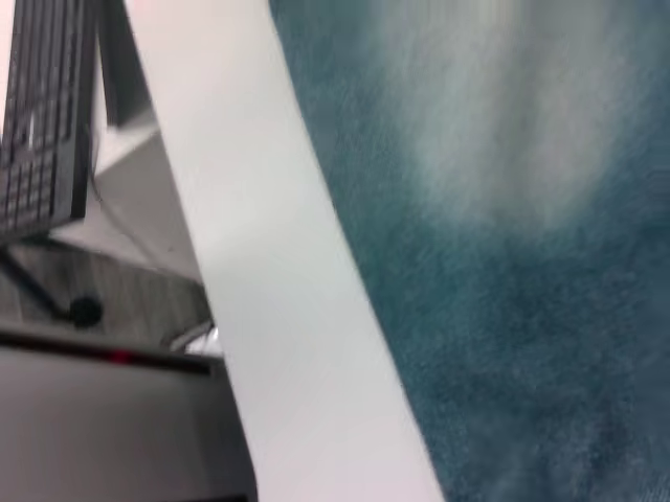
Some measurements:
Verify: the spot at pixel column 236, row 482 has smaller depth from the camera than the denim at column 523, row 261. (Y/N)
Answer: N
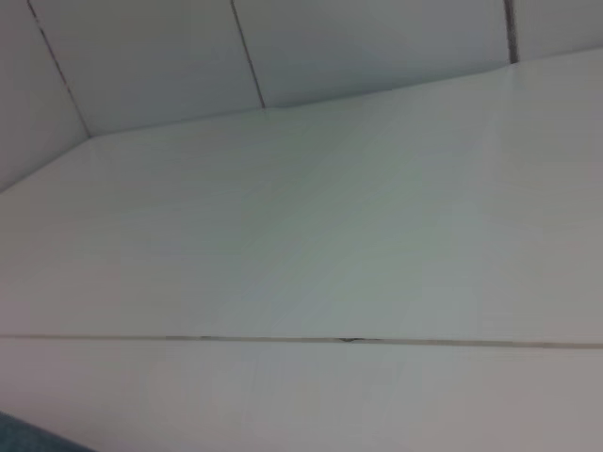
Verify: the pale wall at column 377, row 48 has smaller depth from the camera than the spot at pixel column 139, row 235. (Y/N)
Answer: N
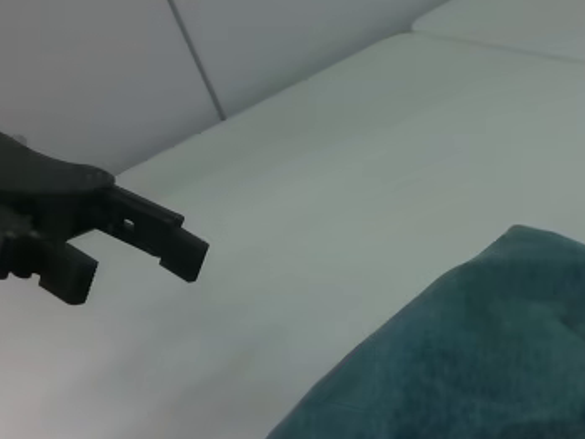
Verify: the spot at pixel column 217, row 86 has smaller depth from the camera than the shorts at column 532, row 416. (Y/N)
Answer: N
